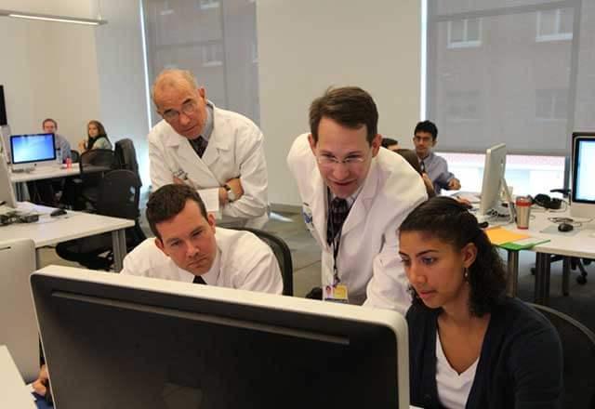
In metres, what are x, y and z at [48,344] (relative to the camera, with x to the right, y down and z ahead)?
(-0.32, 0.18, 0.73)

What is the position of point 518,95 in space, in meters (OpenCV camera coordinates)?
(2.02, -1.00, 5.11)

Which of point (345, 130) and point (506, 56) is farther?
point (506, 56)

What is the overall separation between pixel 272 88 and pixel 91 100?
9.81 ft

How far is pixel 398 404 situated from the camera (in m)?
0.51

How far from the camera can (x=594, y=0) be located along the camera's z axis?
463 centimetres

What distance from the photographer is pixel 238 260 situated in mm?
1607

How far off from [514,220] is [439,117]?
8.72ft

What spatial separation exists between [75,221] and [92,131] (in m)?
4.05

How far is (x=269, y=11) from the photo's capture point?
21.3ft

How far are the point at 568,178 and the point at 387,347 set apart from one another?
198 inches

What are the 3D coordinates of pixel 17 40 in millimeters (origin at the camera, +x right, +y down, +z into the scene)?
(-4195, -2456, 8352)

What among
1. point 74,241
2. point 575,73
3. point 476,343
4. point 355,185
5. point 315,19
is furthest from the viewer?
point 315,19

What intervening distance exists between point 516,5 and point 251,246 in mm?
4385

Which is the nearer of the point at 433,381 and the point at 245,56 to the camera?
the point at 433,381

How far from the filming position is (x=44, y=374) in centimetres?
130

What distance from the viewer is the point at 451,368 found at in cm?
131

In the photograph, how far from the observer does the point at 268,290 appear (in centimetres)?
160

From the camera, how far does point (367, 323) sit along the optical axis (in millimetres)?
508

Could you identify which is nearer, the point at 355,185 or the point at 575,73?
the point at 355,185

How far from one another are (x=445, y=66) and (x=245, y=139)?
12.1 ft

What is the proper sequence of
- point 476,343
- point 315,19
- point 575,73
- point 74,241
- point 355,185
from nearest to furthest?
point 476,343
point 355,185
point 74,241
point 575,73
point 315,19

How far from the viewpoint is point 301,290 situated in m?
4.00
